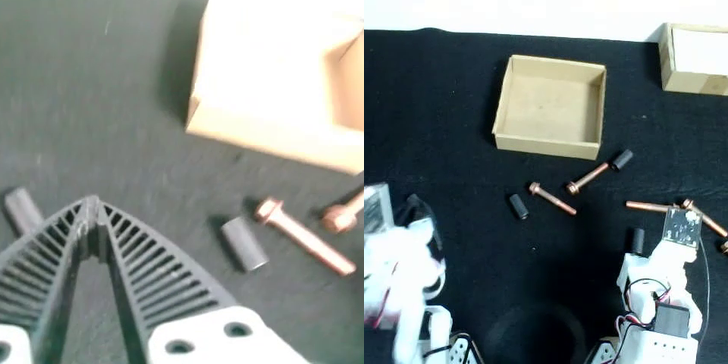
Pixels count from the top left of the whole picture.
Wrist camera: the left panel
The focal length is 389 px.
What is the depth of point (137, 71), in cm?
36.2
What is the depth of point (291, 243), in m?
0.291
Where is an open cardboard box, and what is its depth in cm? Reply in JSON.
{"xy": [286, 82], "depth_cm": 37.4}
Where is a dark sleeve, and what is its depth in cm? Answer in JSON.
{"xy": [21, 211], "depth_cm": 26.3}
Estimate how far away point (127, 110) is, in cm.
33.3
